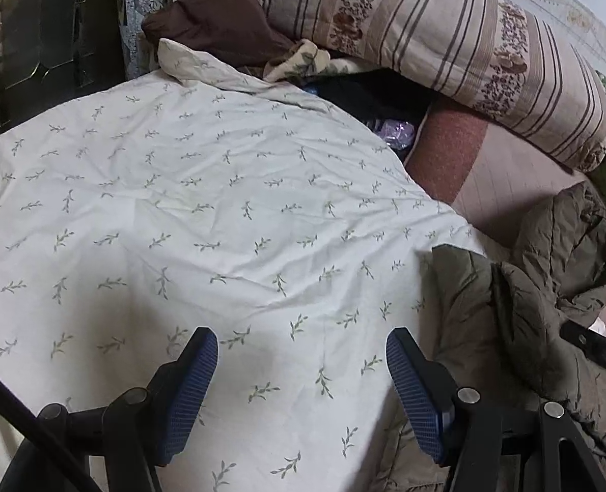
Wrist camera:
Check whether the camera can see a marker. No
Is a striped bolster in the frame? Yes
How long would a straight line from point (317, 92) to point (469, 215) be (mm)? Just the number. 367
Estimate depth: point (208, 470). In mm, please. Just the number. 160
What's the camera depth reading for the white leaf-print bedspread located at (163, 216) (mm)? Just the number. 296
